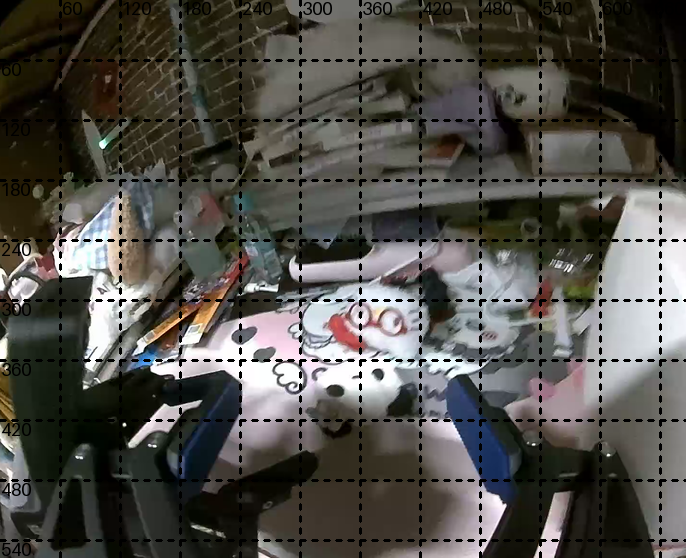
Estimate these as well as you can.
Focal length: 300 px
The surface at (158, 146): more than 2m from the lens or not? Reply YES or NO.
NO
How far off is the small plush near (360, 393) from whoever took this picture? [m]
0.173m
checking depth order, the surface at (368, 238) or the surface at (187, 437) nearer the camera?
the surface at (187, 437)
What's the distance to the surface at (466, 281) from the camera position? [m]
0.265m
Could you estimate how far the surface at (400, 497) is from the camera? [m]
0.133m
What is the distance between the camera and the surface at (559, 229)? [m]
0.275m
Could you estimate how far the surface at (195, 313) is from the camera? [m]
0.320m
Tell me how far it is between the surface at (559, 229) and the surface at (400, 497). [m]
0.324m
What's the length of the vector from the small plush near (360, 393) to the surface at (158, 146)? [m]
1.058m
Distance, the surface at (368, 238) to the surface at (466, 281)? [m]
0.116m
